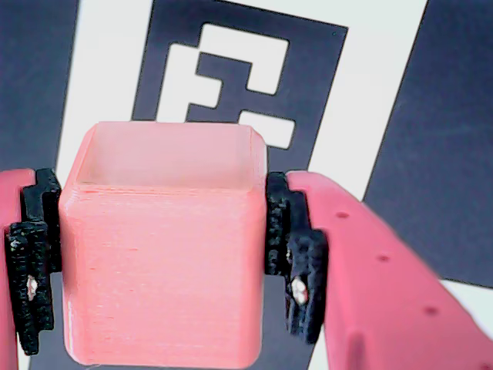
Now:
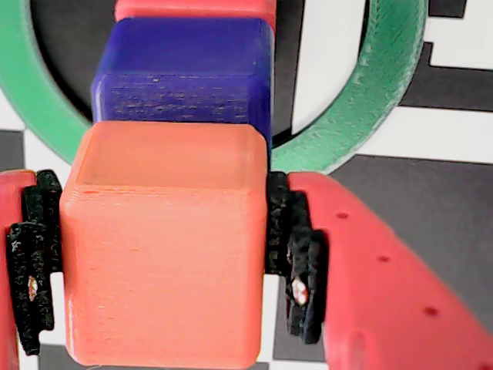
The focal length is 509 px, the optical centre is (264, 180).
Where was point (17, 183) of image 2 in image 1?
moved
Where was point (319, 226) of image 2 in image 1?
moved
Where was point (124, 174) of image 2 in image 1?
moved
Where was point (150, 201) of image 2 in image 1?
moved
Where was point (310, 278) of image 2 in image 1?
moved
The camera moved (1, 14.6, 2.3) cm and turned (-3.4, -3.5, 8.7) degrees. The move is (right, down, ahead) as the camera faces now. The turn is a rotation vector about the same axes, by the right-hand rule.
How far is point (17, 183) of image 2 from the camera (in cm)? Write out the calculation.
Same point in image 1: it moved, so can't triangulate
Depth by eye ≈ 11.7 cm
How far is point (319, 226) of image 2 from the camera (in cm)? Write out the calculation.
Same point in image 1: it moved, so can't triangulate
Depth by eye ≈ 10.6 cm
